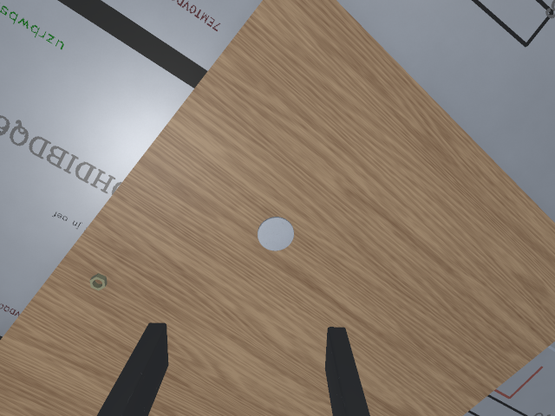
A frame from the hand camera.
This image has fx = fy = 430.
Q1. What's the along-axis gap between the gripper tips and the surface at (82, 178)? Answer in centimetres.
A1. 12.1 centimetres

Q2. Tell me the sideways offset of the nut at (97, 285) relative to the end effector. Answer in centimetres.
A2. left: 11.3 centimetres

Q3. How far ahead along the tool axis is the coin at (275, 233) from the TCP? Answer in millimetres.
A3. 131 millimetres

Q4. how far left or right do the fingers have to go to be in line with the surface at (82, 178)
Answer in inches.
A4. left: 4.4 inches

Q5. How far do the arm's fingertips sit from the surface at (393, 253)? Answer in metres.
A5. 0.172 metres

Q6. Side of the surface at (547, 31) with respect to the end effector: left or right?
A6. right

